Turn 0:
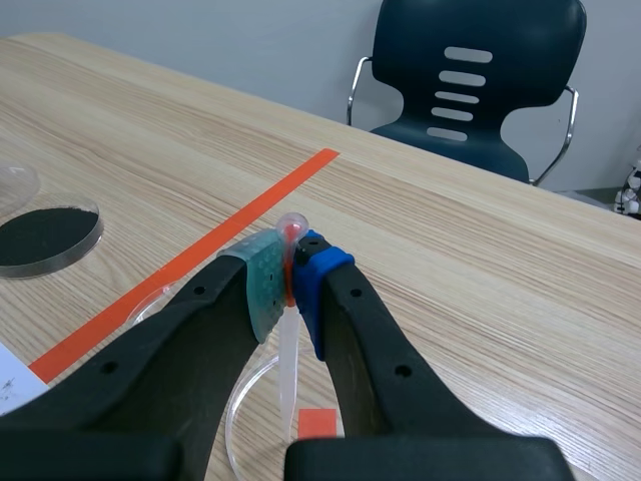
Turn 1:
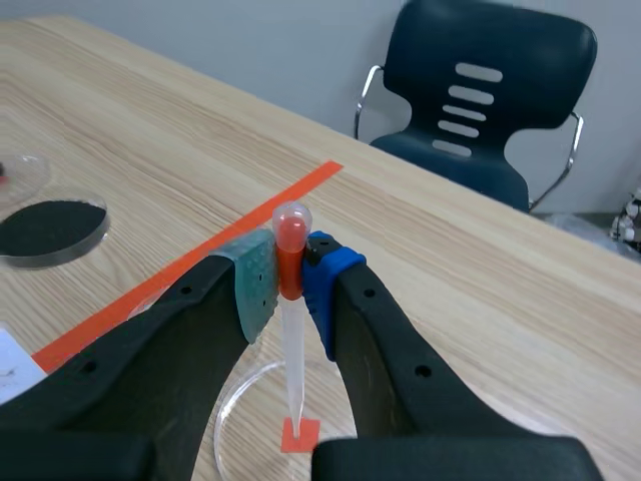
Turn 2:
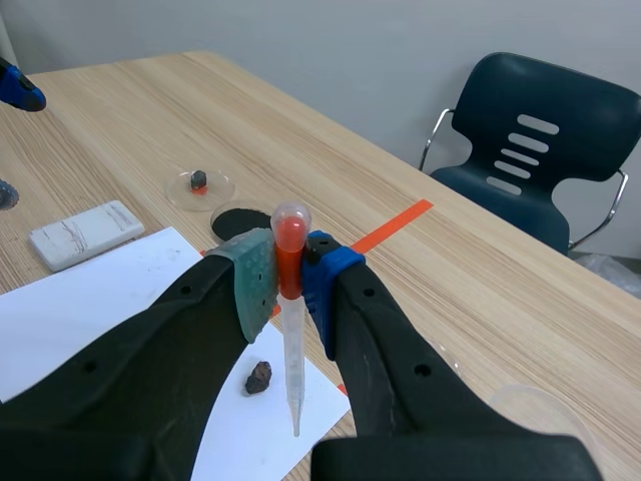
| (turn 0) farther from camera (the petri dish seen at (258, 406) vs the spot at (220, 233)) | the spot at (220, 233) |
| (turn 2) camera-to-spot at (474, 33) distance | 1049 mm |
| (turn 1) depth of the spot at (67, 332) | 256 mm |
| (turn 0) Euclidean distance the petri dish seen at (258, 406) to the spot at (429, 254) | 176 mm |
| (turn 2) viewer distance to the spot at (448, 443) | 43 mm |
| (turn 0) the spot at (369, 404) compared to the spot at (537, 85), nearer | the spot at (369, 404) |
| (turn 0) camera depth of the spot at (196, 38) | 974 mm |
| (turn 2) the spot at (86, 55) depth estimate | 1159 mm |
